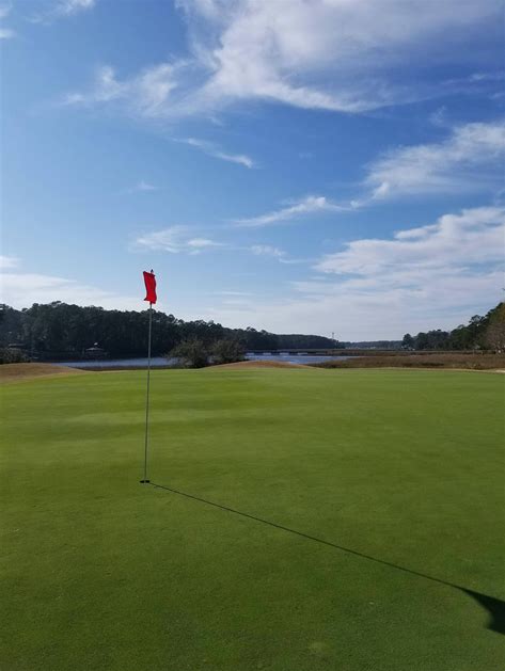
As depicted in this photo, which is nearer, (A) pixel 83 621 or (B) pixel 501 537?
(A) pixel 83 621

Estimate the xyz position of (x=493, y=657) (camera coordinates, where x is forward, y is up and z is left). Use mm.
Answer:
(3341, -1995, -1491)

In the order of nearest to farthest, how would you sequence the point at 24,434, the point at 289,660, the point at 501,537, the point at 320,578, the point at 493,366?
1. the point at 289,660
2. the point at 320,578
3. the point at 501,537
4. the point at 24,434
5. the point at 493,366

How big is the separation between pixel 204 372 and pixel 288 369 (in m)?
7.62

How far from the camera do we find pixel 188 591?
13.6 feet

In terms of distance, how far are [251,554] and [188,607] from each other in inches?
40.7

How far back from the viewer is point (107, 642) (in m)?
3.48

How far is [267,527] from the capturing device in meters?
5.50

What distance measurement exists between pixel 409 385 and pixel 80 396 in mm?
14207

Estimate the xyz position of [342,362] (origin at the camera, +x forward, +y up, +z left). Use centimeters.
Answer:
(5968, -298, -990)

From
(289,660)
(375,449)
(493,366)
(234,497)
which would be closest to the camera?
(289,660)

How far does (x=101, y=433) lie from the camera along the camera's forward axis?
11.3 metres

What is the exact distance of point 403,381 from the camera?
1095 inches

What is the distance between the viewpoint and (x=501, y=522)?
5695mm

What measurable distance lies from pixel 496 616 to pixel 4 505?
5197 millimetres

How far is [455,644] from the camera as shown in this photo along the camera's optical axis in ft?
11.4

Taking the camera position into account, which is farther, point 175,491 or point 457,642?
point 175,491

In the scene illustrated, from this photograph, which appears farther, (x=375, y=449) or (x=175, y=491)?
(x=375, y=449)

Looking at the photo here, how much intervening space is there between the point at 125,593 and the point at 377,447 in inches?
250

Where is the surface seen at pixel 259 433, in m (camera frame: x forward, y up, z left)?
(11.13, -2.03, -0.15)

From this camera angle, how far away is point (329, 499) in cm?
644

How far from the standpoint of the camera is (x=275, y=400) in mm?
17576

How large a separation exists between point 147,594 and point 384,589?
1820 mm
